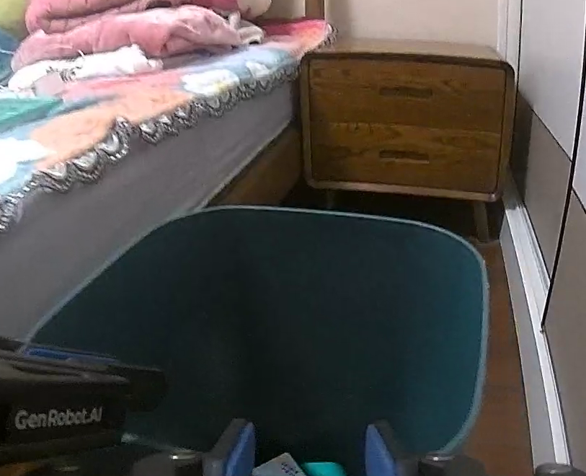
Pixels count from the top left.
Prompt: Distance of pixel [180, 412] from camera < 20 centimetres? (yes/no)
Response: No

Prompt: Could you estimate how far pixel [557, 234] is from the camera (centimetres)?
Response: 77.9 centimetres

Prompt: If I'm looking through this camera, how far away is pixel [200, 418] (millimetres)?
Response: 388 millimetres

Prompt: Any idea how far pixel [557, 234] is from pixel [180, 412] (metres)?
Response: 0.663 metres

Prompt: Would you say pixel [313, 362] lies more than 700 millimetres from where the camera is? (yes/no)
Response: No

